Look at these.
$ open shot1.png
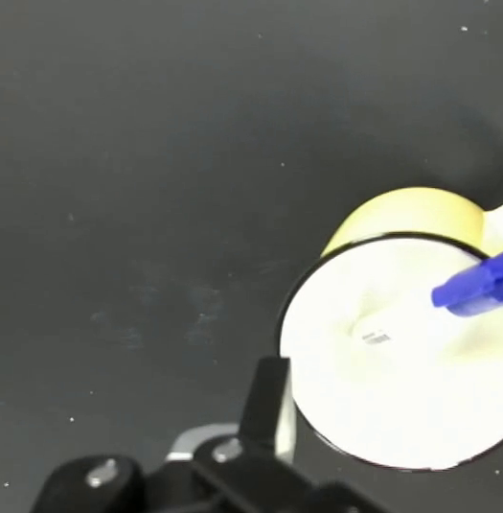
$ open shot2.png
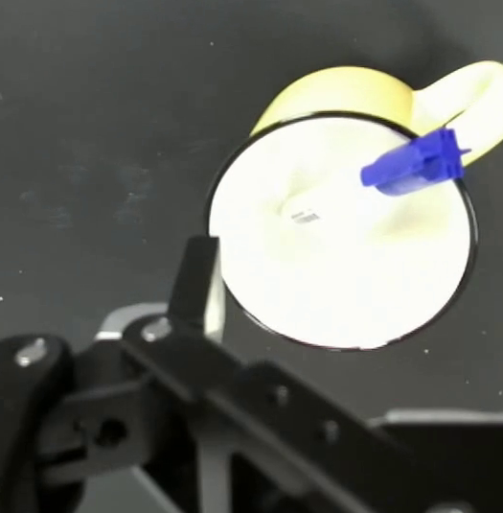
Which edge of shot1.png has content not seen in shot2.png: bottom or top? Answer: top
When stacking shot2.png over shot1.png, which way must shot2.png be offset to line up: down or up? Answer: down
